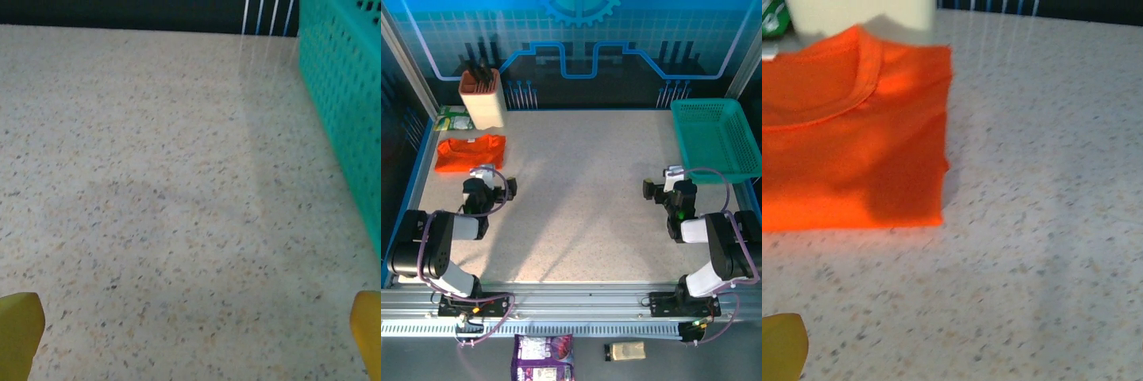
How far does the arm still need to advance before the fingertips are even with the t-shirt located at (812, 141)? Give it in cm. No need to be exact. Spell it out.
twelve centimetres
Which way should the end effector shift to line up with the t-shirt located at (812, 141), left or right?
left
